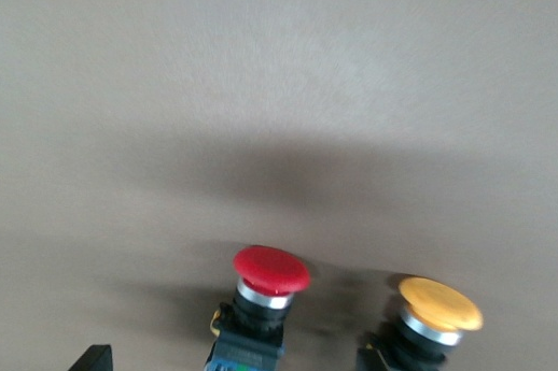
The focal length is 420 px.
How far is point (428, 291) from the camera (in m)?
0.21
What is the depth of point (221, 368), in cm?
21.0
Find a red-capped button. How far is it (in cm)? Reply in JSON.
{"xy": [268, 270], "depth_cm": 20.5}
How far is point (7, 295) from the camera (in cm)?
24.8
